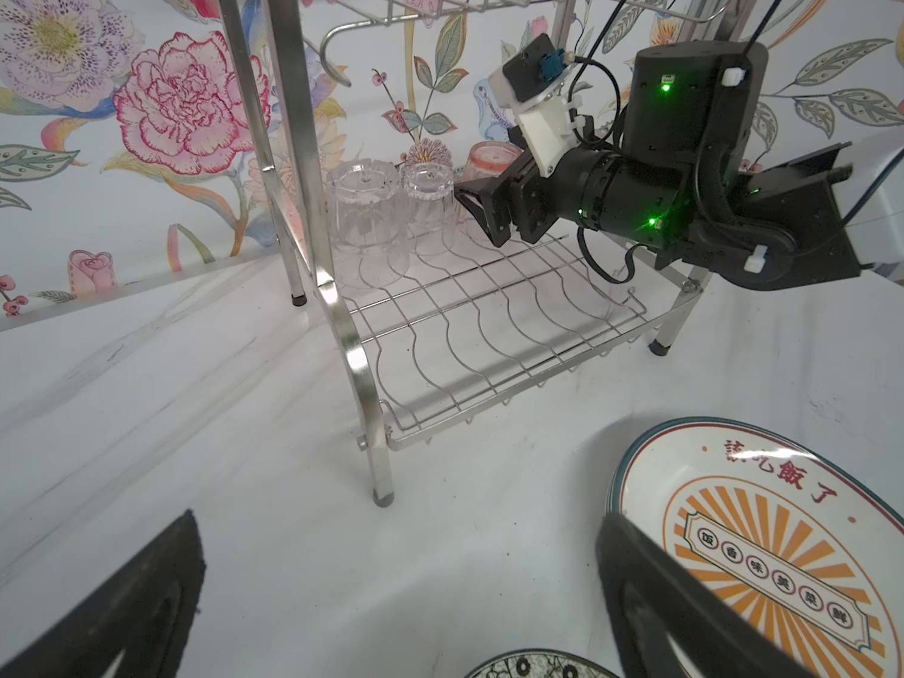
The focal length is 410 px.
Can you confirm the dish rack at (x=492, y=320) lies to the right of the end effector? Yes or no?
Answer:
yes
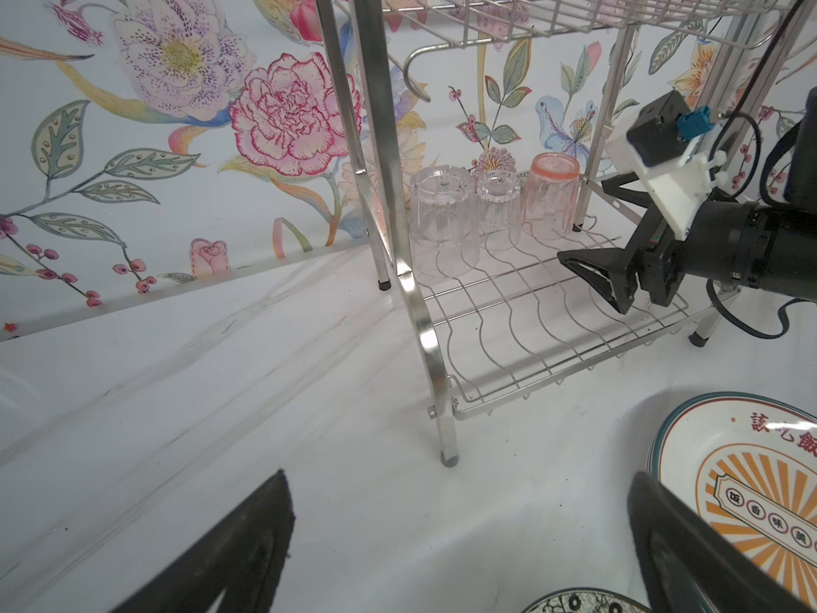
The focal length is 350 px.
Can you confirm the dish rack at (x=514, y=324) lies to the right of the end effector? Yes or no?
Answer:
yes
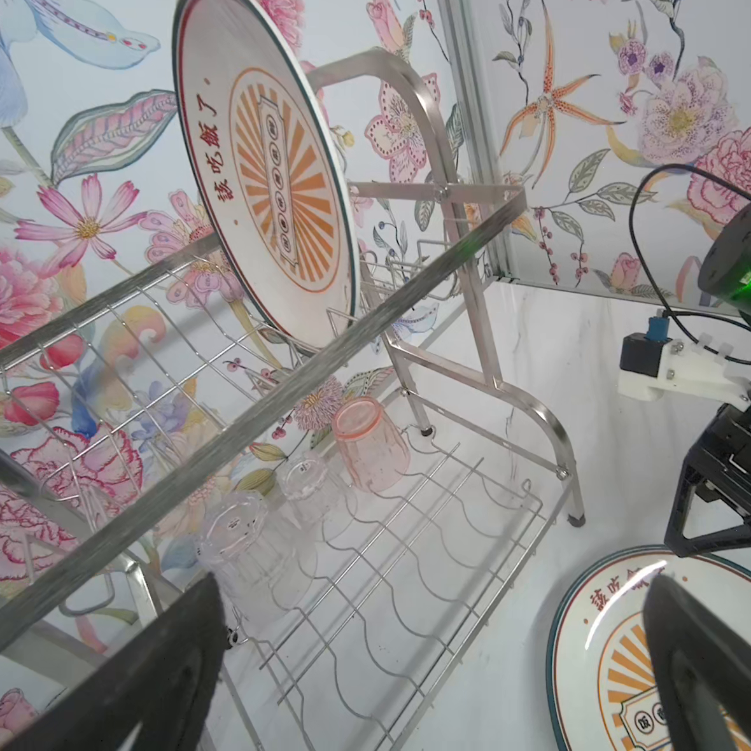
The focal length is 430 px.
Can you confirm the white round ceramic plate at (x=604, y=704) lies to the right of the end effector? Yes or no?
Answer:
yes
